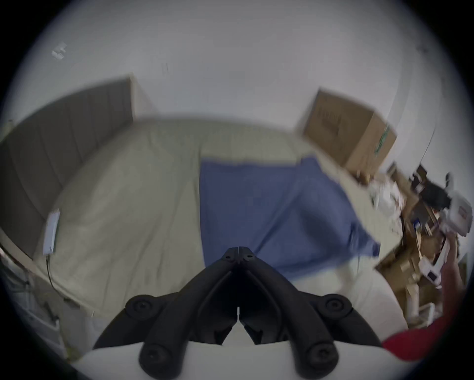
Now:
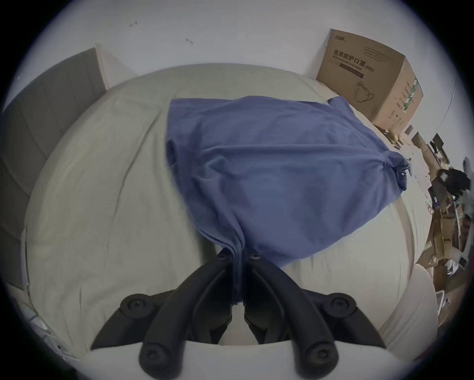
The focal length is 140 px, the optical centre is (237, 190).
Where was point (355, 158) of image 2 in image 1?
[303, 200]
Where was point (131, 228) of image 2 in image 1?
[189, 223]
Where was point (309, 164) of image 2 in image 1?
[271, 204]
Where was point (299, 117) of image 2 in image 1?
[273, 176]
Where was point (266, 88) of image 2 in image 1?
[258, 151]
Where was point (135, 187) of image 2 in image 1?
[189, 206]
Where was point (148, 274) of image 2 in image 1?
[198, 240]
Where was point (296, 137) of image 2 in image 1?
[267, 190]
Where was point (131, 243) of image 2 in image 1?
[190, 229]
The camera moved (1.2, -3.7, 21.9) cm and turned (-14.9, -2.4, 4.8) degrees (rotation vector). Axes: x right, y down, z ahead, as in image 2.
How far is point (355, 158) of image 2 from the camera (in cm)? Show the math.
In image 1: (303, 200)
Lens distortion: too large to triangulate
Depth ≈ 20.2 cm
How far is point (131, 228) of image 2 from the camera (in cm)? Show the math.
In image 1: (189, 223)
Lens distortion: too large to triangulate
Depth ≈ 11.5 cm
